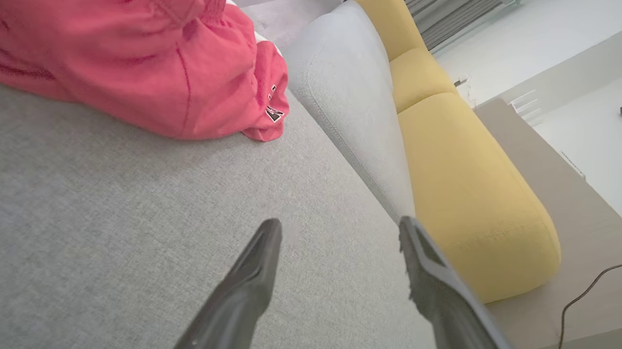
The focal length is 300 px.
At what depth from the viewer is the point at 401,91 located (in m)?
1.933

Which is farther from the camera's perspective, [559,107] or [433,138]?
[559,107]

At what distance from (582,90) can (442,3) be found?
2110mm

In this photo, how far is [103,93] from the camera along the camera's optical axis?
15.3 centimetres

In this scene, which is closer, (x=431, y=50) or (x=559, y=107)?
(x=559, y=107)

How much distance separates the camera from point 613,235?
2.640ft

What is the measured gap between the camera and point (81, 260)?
14.3 cm

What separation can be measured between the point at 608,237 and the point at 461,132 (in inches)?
24.55

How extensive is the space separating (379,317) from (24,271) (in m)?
0.302

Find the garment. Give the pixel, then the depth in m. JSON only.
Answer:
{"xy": [101, 48], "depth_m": 0.143}

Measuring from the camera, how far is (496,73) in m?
2.067

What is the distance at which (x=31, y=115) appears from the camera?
157 mm

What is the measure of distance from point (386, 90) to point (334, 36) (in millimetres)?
460

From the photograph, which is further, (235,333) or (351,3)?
(351,3)

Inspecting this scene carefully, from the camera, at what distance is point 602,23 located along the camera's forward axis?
1714mm

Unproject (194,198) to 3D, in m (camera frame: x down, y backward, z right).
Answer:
(0.016, -0.207, -0.078)

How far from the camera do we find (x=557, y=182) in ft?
3.564

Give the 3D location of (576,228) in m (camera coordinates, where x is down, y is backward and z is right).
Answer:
(0.178, -0.894, 0.895)
